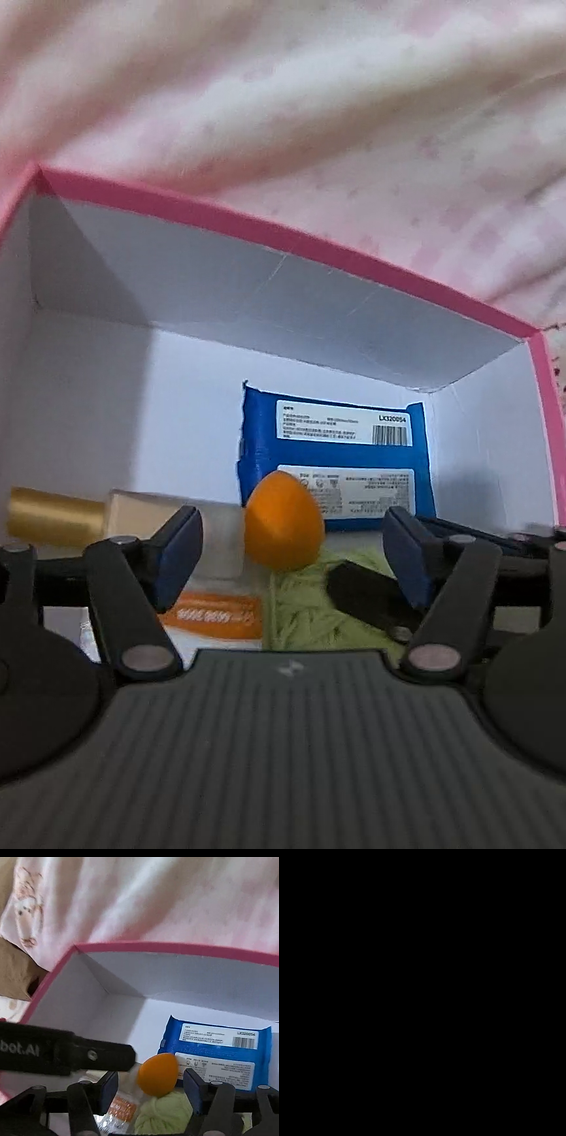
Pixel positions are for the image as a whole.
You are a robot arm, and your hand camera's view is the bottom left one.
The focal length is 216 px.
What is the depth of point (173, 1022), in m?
0.265
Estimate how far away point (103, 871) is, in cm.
20.4
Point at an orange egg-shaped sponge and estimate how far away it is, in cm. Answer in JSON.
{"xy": [158, 1074], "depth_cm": 20.9}
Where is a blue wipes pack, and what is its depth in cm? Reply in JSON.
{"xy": [219, 1048], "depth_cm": 22.8}
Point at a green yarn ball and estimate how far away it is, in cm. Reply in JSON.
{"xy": [162, 1113], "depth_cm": 16.4}
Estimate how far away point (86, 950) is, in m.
0.262
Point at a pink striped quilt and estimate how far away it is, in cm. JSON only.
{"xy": [181, 883], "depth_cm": 18.3}
